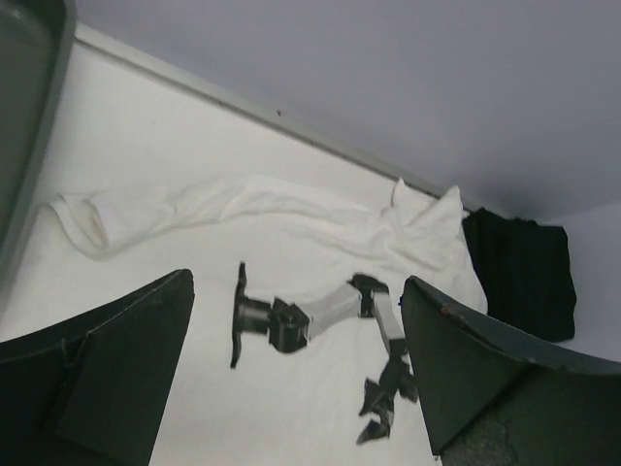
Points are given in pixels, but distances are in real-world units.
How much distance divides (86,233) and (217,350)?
0.171 m

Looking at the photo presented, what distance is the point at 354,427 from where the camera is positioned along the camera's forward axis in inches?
18.31

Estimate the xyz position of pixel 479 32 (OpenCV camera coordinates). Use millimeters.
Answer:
(169, -201, 371)

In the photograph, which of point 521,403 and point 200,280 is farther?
point 200,280

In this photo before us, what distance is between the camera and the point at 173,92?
0.445 meters

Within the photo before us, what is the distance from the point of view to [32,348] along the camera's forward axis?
74mm

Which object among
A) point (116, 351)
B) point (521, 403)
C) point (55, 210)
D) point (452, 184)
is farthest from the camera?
point (452, 184)

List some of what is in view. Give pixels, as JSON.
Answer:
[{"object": "rumpled band", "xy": [243, 206]}]

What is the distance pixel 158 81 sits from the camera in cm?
43.8

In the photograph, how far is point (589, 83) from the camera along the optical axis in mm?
425

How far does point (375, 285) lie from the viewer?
0.546 m

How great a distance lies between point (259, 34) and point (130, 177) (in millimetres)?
199

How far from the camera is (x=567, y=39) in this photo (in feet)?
1.220

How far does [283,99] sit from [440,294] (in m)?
0.425

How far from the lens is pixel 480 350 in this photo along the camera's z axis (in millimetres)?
80

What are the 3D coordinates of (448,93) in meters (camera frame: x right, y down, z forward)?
(0.169, -0.173, 0.457)

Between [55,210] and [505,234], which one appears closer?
[55,210]

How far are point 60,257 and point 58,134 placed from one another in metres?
0.122
